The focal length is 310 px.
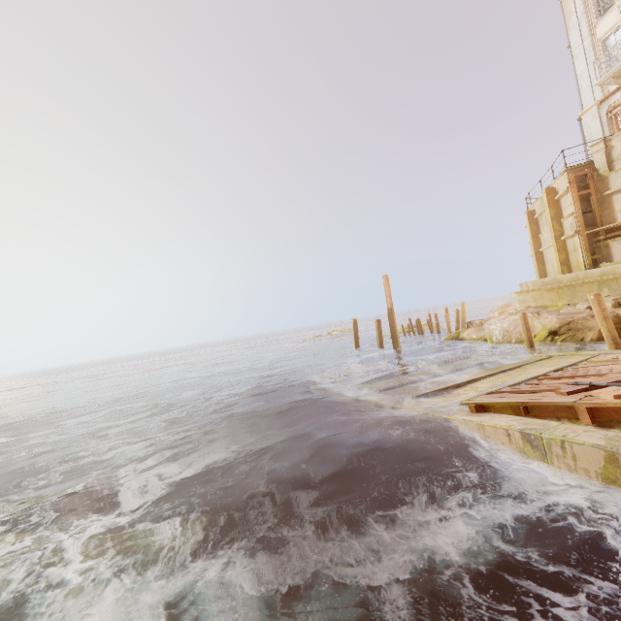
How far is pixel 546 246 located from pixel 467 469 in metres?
18.6

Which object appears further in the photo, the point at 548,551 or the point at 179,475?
the point at 179,475

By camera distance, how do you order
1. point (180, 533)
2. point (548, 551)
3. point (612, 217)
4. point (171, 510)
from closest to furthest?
1. point (548, 551)
2. point (180, 533)
3. point (171, 510)
4. point (612, 217)

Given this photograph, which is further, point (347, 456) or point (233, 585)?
point (347, 456)

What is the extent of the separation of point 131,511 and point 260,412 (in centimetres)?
735

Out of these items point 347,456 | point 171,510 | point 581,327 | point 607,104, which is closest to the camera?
point 171,510

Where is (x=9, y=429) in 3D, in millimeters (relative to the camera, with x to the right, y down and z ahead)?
(-18390, 7255, 18953)

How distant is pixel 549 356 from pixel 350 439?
7.41m

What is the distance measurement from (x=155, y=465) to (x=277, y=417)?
449cm

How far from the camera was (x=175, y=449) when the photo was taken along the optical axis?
1019 cm

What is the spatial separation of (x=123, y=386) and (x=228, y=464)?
30.7 meters

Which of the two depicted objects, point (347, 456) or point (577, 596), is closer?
point (577, 596)

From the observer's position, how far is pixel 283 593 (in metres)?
3.74

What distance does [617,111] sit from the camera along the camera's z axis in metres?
17.4

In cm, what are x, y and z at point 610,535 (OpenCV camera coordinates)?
(362, 271, 374)

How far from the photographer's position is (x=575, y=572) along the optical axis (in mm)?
3471

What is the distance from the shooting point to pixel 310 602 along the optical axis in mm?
3551

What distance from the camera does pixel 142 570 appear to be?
4.05m

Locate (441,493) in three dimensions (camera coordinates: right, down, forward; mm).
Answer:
(2226, 3097, 5258)

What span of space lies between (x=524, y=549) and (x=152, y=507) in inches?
249

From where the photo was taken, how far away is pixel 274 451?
8828 mm

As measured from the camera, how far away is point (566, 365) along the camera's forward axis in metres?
8.48

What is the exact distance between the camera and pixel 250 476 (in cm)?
731
